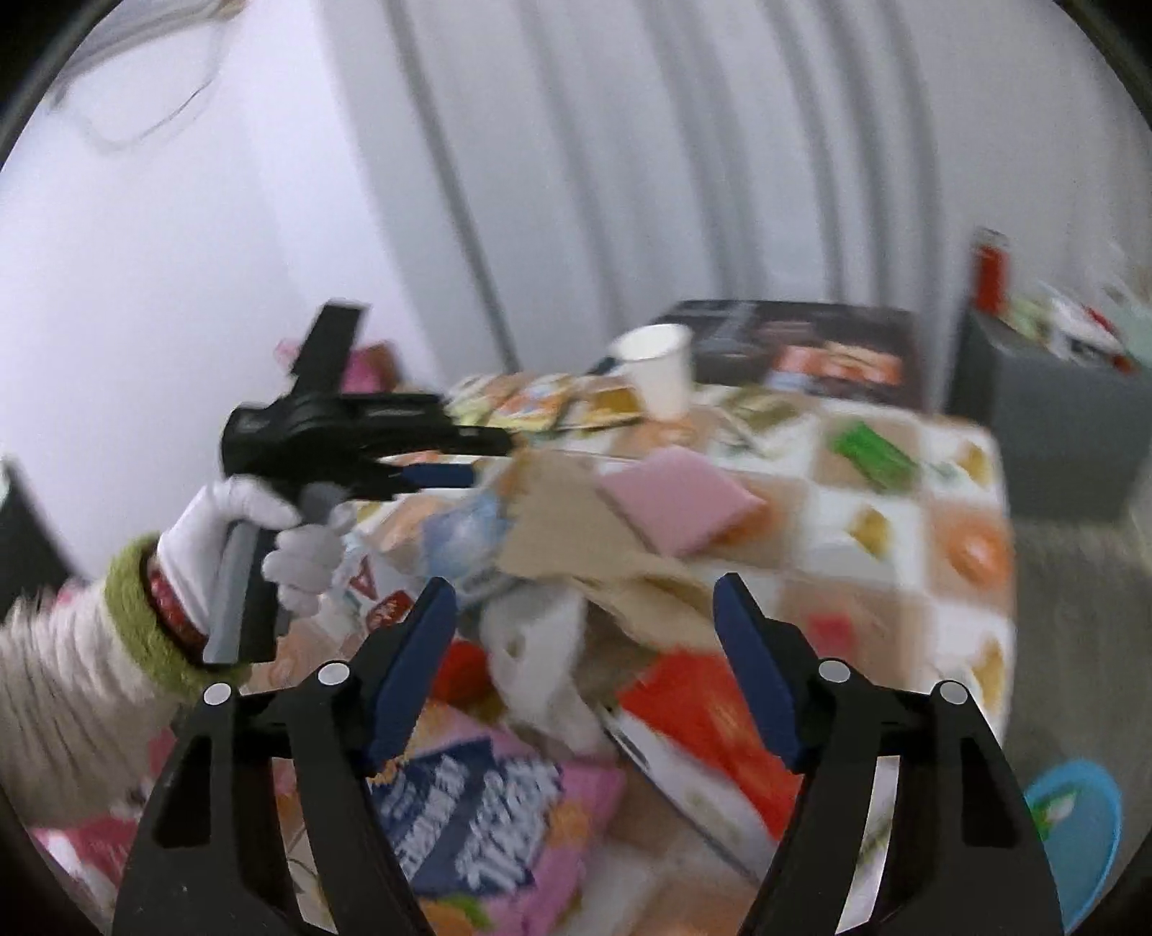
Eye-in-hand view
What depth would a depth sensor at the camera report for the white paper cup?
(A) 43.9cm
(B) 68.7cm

(A) 43.9cm

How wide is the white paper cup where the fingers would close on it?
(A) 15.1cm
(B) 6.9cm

(B) 6.9cm

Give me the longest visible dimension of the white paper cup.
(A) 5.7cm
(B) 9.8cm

(B) 9.8cm

